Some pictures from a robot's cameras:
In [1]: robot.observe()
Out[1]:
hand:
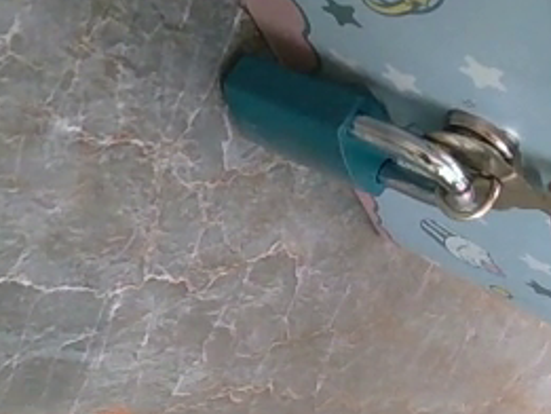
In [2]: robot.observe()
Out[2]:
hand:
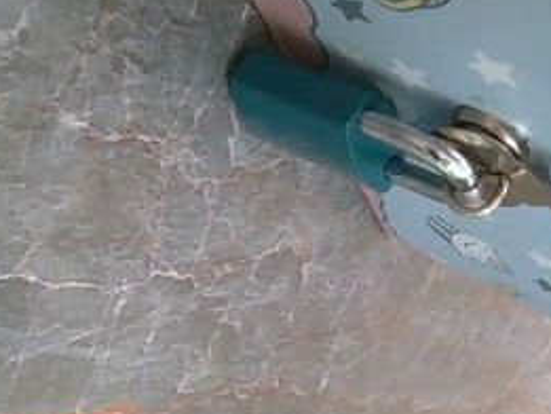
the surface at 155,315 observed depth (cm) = 16
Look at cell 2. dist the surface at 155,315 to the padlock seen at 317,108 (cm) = 5
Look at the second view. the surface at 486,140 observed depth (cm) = 12
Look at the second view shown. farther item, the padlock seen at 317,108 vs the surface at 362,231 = surface at 362,231
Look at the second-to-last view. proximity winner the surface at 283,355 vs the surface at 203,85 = surface at 203,85
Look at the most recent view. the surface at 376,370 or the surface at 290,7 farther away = surface at 376,370
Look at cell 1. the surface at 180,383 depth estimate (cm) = 18
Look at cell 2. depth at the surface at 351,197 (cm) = 19
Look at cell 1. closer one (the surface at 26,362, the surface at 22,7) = surface at 22,7
